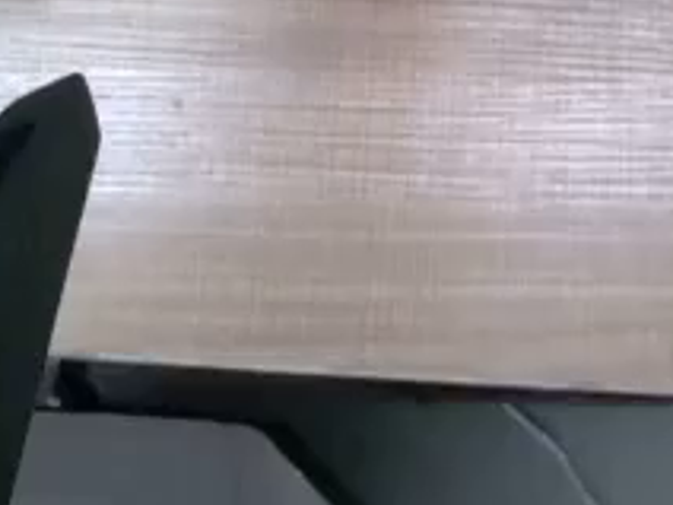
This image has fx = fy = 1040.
Q: Let me know the depth of the spot at column 595, row 144.
A: 35.9 cm
Q: depth check: the spot at column 379, row 449 beyond the spot at column 138, row 163? Answer yes or no.
A: Yes
Q: How far apart are the spot at column 452, row 252 and the spot at column 138, row 163 in real space, point to point?
A: 11.7 cm
Q: Depth reading at the spot at column 630, row 30?
A: 36.2 cm
